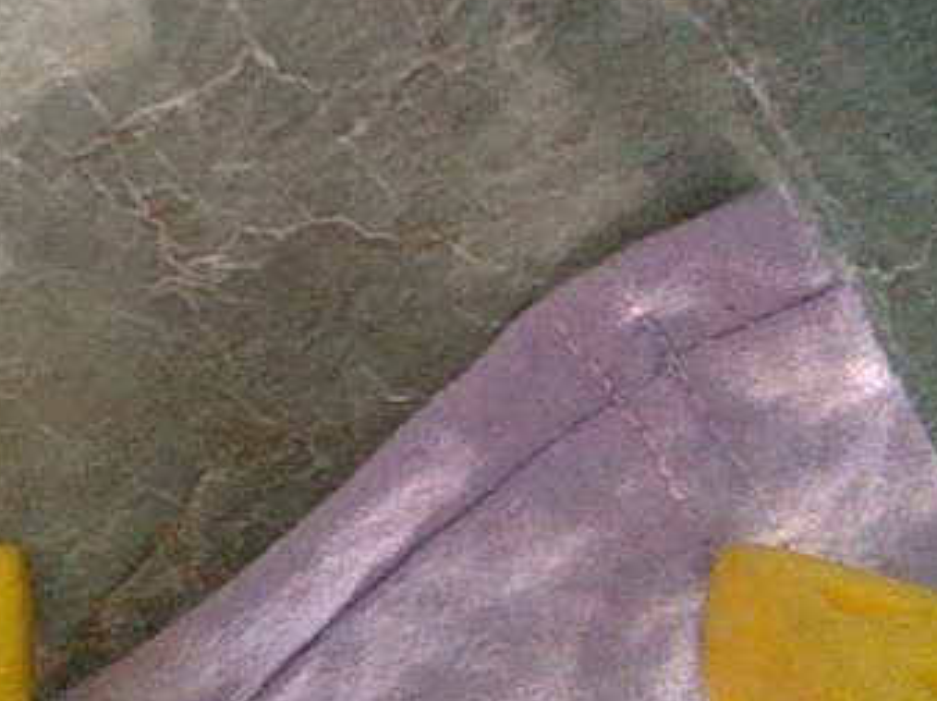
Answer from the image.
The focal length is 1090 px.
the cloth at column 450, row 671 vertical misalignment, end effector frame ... Down: 9 millimetres.
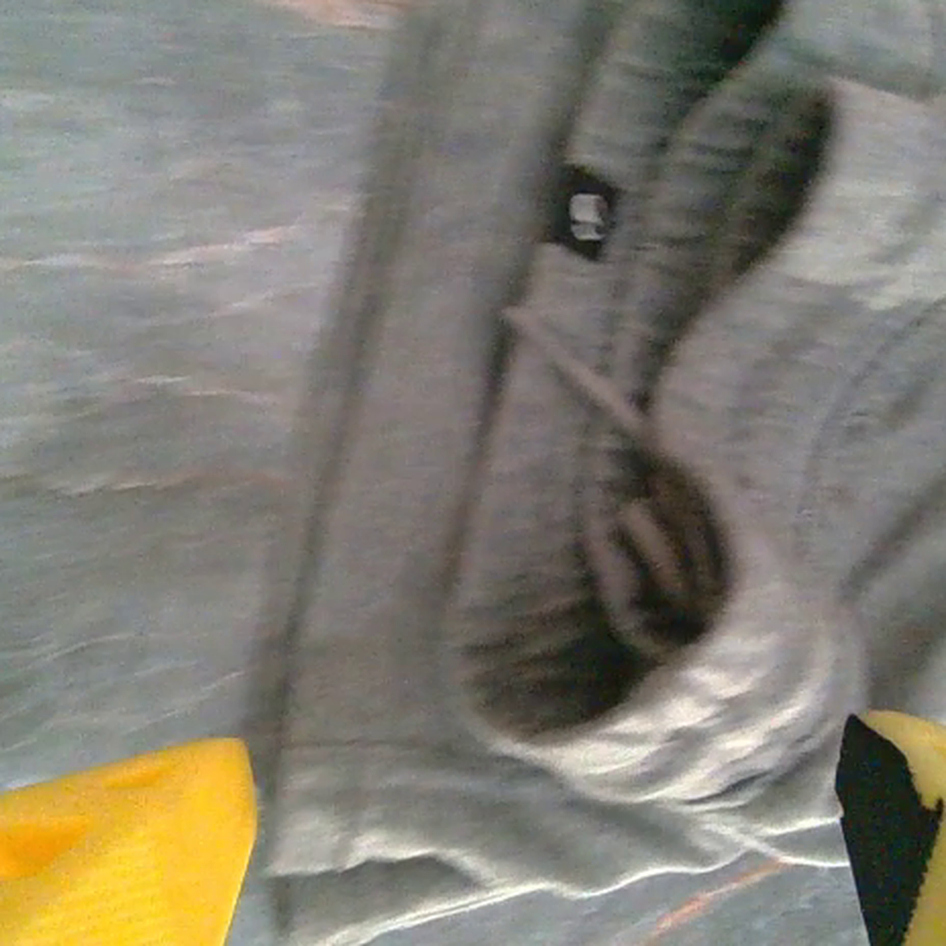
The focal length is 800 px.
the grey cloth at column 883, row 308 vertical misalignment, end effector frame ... Up: 28 millimetres.
